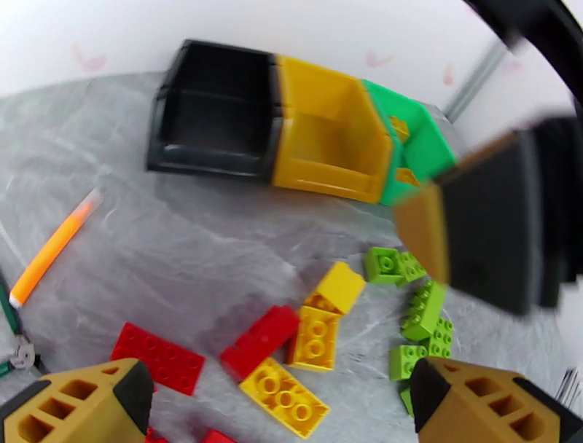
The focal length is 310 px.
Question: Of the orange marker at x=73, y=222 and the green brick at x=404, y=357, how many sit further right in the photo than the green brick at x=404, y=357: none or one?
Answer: None.

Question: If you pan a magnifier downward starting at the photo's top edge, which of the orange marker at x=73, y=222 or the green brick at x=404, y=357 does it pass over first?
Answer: The orange marker.

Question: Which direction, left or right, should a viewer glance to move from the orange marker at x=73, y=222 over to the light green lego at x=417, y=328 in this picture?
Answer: Right.

